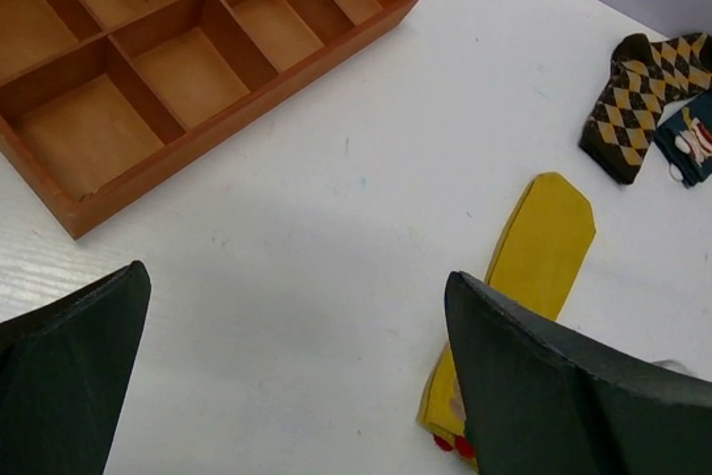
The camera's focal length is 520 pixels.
The lateral move that lines the hand up with the tray located at <112, 34> is 13.0 centimetres to the left.
The axial distance from the jaws to the tray located at <112, 34> is 22.1 centimetres.
